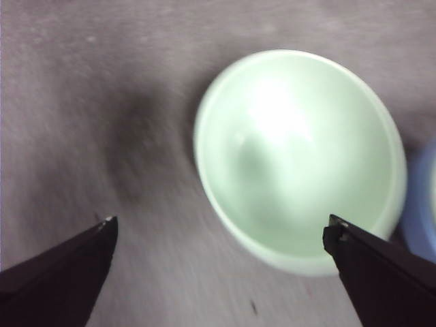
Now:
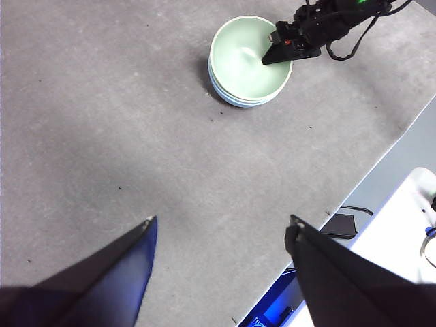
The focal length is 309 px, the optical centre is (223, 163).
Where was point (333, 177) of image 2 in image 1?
out of view
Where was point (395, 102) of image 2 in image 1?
out of view
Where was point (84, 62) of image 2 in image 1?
out of view
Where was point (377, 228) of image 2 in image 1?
out of view
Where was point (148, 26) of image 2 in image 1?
out of view
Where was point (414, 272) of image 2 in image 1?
out of view
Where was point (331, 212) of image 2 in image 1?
out of view
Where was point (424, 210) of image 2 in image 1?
out of view
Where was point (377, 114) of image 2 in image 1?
out of view
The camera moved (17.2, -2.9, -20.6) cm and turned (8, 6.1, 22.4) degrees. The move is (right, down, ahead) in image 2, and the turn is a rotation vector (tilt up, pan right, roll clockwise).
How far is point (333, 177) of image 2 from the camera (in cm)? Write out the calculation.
In image 1: out of view, so can't triangulate
Depth ≈ 53.9 cm
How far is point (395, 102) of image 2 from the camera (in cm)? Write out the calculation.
In image 1: out of view, so can't triangulate
Depth ≈ 64.1 cm
